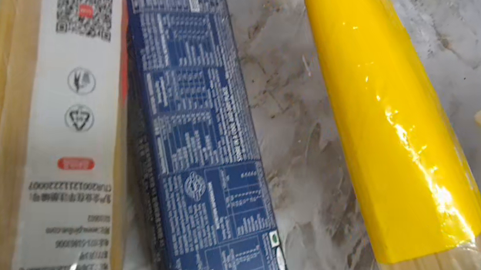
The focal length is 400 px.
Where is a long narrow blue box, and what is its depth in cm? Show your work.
Pixel: (206, 166)
Edge pixels: (140, 181), (261, 160)
Span in pixels = √((261 - 140)² + (181 - 160)²) = 123 px
Actual span ≈ 7.0 cm
Depth = focal length × actual span / span in pixels = 400 × 7.0 / 123 = 22.8 cm
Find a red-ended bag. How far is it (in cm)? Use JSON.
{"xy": [53, 117], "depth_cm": 16.0}
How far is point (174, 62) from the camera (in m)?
0.231
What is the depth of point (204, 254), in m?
0.209
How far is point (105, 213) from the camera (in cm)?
16.3
